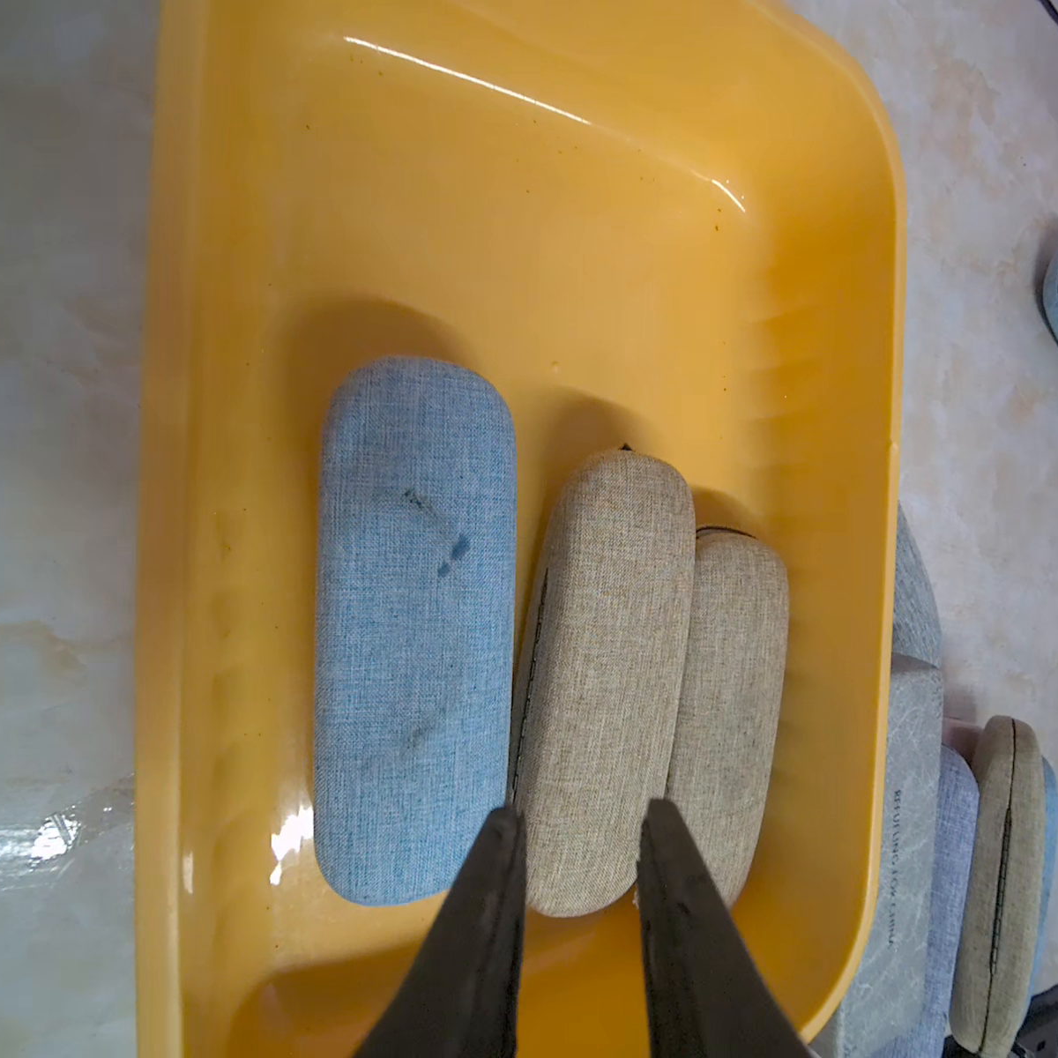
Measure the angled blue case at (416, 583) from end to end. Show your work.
Real size ~ 15.1 cm
Edges: (409, 901), (421, 359)
Size in pixels = sqrt((421 - 409)**2 + (901 - 359)**2) = 542 px
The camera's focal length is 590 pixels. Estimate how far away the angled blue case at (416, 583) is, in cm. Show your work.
Depth = focal length * real size / size in pixels = 590 * 15.1 / 542 = 16.4 cm
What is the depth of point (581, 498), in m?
0.203
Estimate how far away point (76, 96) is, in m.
0.159
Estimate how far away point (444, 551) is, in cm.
17.4
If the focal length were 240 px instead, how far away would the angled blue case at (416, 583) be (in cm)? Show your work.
Depth = focal length * real size / size in pixels = 240 * 15.1 / 542 = 6.7 cm
